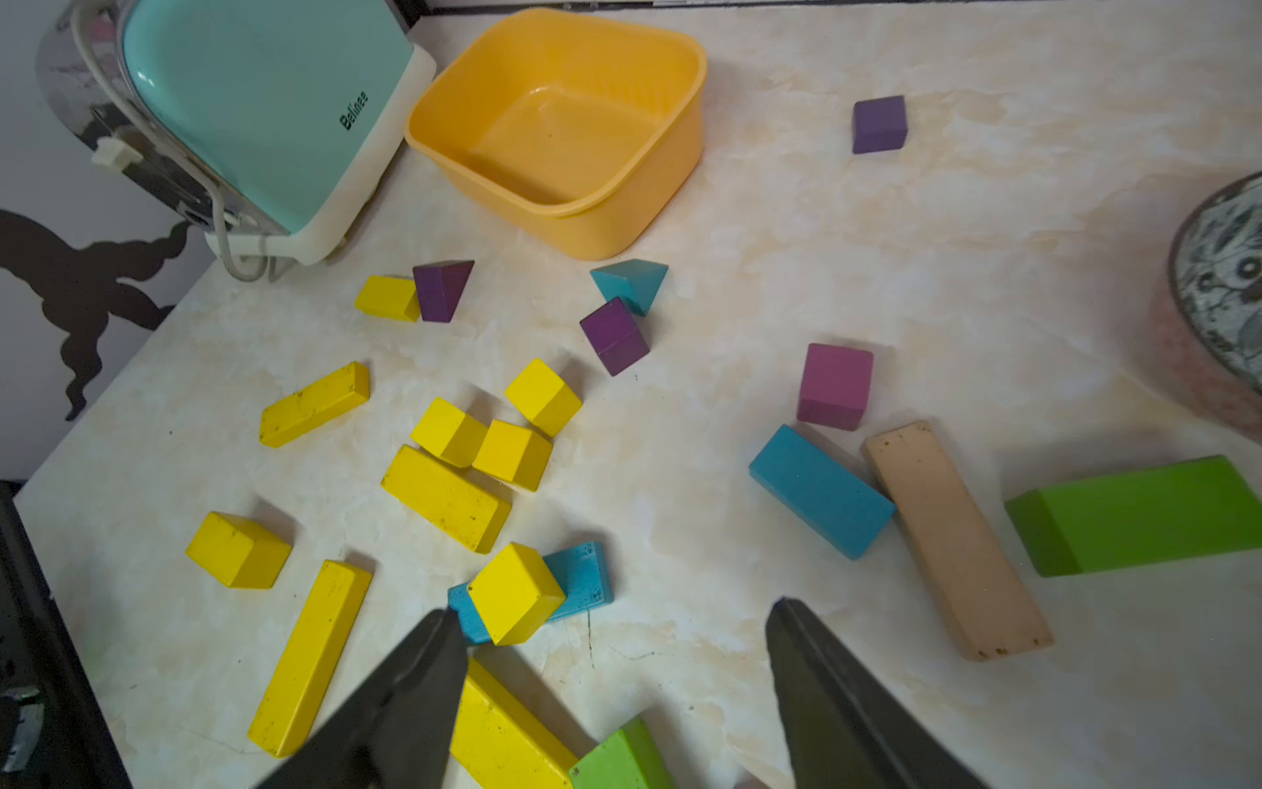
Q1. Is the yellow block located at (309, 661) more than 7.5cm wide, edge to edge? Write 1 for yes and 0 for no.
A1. 0

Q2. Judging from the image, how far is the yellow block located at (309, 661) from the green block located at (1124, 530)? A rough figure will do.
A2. ~39cm.

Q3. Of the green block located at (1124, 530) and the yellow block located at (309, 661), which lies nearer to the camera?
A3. The green block.

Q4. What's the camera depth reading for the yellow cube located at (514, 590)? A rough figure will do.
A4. ~21cm.

